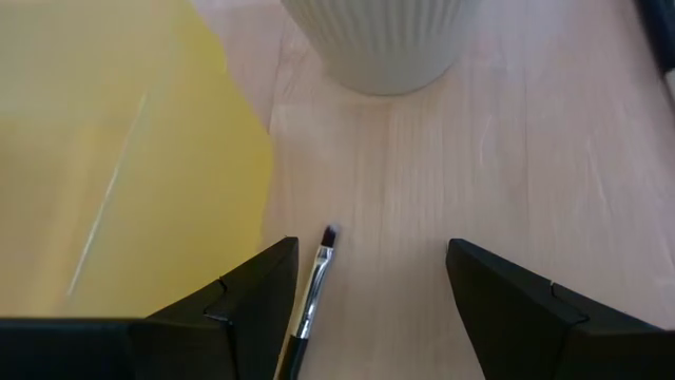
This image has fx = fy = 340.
relative depth the spot at (334,129) wrt the spot at (289,308): 1.6 inches
the spot at (468,94) depth estimate: 5.1 inches
the spot at (283,264) distance from lens: 3.4 inches
depth of the spot at (428,353): 4.4 inches
depth at the spot at (533,144): 4.8 inches
